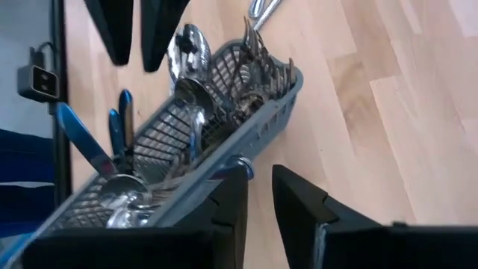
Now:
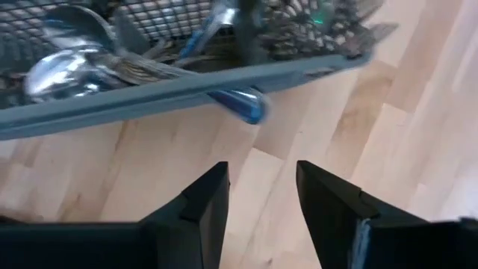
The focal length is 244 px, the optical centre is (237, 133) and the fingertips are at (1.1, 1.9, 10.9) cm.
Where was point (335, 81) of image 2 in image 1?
[317, 94]
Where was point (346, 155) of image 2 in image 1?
[373, 142]
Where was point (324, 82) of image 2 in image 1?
[310, 101]
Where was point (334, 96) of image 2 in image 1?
[325, 106]
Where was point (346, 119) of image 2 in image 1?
[349, 114]
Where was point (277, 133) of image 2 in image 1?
[305, 163]
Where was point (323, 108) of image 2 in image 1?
[325, 120]
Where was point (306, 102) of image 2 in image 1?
[309, 126]
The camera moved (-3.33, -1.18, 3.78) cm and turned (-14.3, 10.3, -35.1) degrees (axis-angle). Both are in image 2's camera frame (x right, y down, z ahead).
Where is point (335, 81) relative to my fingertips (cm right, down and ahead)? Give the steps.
Same point in image 1: (317, 94)
Lens distortion: small
Corrected for the turn = (317, 94) rotated by (14.3, -10.3, 35.1) degrees = (301, 77)
Shift in x = 301 - 335 = -34 px
Pixels from centre = 301 - 237 = 64 px
Depth = (focal length * move right - pixels from centre * move ahead) / shift = (244 * (-3.33) - 64 * 3.78) / (-34) = (-812.52 - 241.92) / (-34) = -1054.44 / (-34) = 31.0 cm
Right of the camera: about 12.6 cm
Down from the camera: about -6.7 cm
From the fingertips = (right, down, depth) - fingertips = (12.6, -6.7, 31.0) - (1.1, 1.9, 10.9) = (11.5, -8.6, 20.1) cm
Between the fingers? no
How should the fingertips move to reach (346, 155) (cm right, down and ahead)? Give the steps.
Same point in image 1: (373, 142)
Lens distortion: small
Corrected for the turn = (373, 142) rotated by (14.3, -10.3, 35.1) degrees = (311, 144)
Shift in x = 311 - 346 = -35 px
Pixels from centre = 311 - 237 = 74 px
Depth = (focal length * move right - pixels from centre * move ahead) / shift = (244 * (-3.33) - 74 * 3.78) / (-35) = (-812.52 - 279.72) / (-35) = -1092.24 / (-35) = 31.2 cm
Right of the camera = (x - centre x) * depth / focal length = (346 - 237) * 31.2 / 244 = 13.9 cm
Down from the camera = (y - centre y) * depth / focal length = (155 - 133) * 31.2 / 244 = 2.8 cm
From the fingertips = (right, down, depth) - fingertips = (13.9, 2.8, 31.2) - (1.1, 1.9, 10.9) = (12.8, 0.9, 20.3) cm
Between the fingers? no
